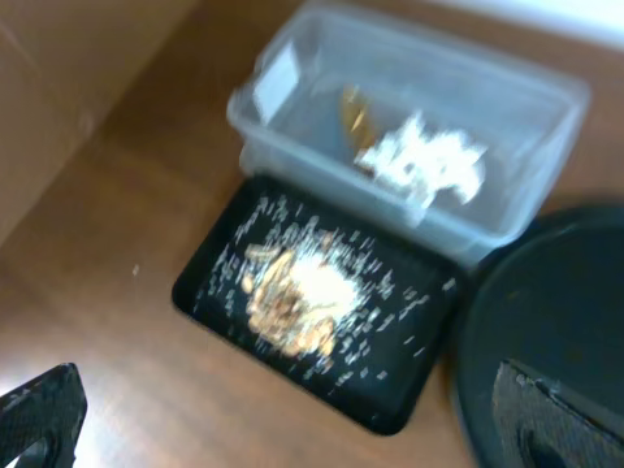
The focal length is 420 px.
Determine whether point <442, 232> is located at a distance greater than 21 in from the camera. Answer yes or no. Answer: No
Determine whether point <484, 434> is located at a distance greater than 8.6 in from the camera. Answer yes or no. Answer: Yes
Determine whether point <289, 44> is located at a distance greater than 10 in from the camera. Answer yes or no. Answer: Yes
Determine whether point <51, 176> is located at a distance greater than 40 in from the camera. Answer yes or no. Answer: No
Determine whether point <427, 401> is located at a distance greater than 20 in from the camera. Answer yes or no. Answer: No
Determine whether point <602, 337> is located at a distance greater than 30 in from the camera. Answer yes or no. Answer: No
